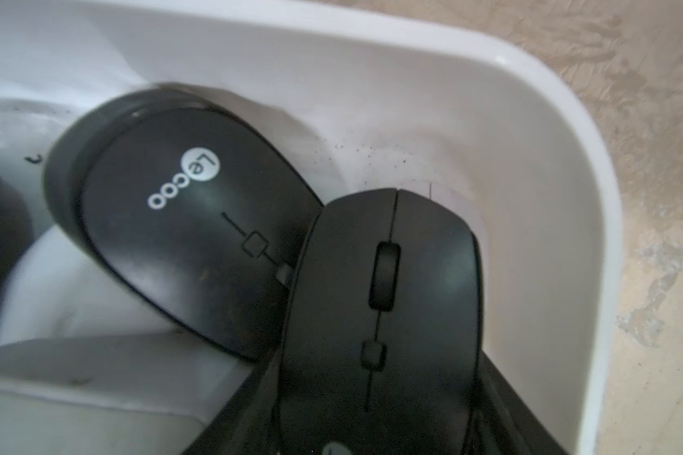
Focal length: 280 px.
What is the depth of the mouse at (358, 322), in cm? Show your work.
True size ≈ 5.6 cm
Endpoints: (286, 319), (482, 328)
Size in pixels = √((482 − 286)² + (328 − 319)²) = 196 px
Depth = focal length × true size ÷ size in pixels = 280 × 5.6 ÷ 196 = 8.0 cm
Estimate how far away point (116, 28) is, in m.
0.064
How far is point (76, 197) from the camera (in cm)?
7.3
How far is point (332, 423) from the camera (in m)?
0.073
